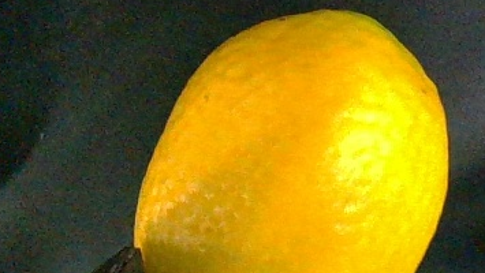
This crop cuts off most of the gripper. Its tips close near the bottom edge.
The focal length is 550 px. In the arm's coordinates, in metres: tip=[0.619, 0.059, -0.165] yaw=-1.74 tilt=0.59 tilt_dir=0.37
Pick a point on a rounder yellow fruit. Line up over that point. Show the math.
Rounder yellow fruit: pixel (294, 189)
Going straight down, the gripper lands at: (360, 269)
Gap right in the image: about -0.007 m
Gap up in the image: about 0.016 m
Image right, in the arm's axes = (cos(yaw), sin(yaw)) = (cos(-1.74), sin(-1.74)) = (-0.168, -0.986)
Image up, in the arm's axes = (-sin(yaw), cos(yaw)) = (0.986, -0.168)
Move = gap right * image right + gap up * image up = -0.007 * (-0.168, -0.986) + 0.016 * (0.986, -0.168) = (0.017, 0.004) m
New position = tip + move = (0.619, 0.059) + (0.017, 0.004) = (0.636, 0.063) m
Distance to move = sqrt(0.017^2 + 0.004^2) = 0.017 m
Lined up before the move (within 0.02 m)? 0.017 < 0.02, so yes
